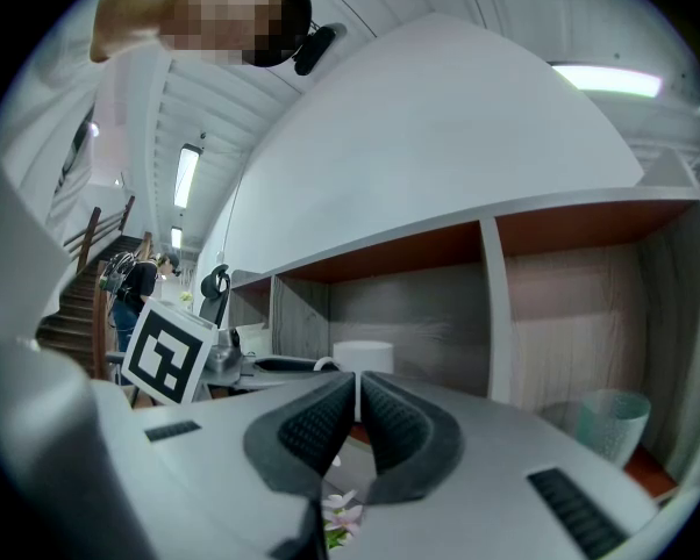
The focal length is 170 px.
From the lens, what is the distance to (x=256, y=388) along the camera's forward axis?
0.12m

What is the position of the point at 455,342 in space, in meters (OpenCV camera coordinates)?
(0.151, 0.088, 0.220)

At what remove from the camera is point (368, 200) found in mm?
368

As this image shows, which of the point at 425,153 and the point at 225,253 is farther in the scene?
the point at 225,253

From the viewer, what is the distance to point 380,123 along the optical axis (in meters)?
0.38

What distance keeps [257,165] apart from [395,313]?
1.48m

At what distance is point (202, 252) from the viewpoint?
2.86 metres

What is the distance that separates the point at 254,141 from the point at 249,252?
1548 millimetres

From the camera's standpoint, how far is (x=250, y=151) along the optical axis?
155.4cm

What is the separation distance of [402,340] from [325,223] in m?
0.34

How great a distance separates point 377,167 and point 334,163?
0.596 ft

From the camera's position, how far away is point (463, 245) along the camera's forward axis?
0.17m

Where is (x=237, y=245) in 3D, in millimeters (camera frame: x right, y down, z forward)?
(-704, -219, 992)

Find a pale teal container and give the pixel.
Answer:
(613, 422)

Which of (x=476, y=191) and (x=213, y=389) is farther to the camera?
(x=476, y=191)

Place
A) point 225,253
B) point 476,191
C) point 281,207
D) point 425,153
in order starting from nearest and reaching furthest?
point 476,191 < point 425,153 < point 281,207 < point 225,253

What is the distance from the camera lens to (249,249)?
81.5cm

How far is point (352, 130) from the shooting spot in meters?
0.45
